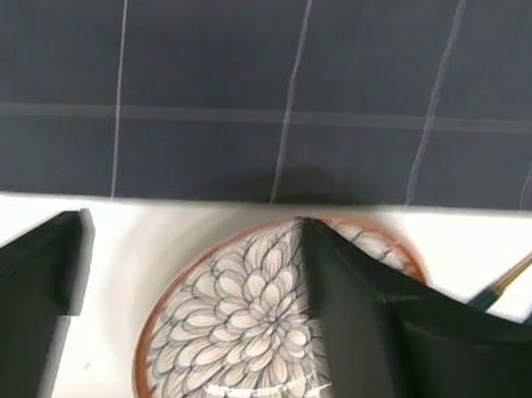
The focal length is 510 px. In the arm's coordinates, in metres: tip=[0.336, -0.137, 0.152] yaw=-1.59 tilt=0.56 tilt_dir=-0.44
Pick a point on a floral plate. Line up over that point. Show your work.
Floral plate: at (255, 345)
Going straight down, the gripper lands at: (135, 106)
Error right in the picture ≈ 0.075 m
Error up in the picture ≈ -0.178 m
Picture right, in the arm's axes = (cos(yaw), sin(yaw)) = (cos(-1.59), sin(-1.59)) = (-0.019, -1.000)
Picture up, in the arm's axes = (-sin(yaw), cos(yaw)) = (1.000, -0.019)
Move = error right * picture right + error up * picture up = 0.075 * (-0.019, -1.000) + (-0.178) * (1.000, -0.019) = (-0.179, -0.072) m
Target = tip + move = (0.336, -0.137) + (-0.179, -0.072) = (0.157, -0.209) m
Length of the move = sqrt((-0.179)^2 + (-0.072)^2) = 0.193 m
Lined up before moving (within 0.02 m)? 0.193 >= 0.02, so no
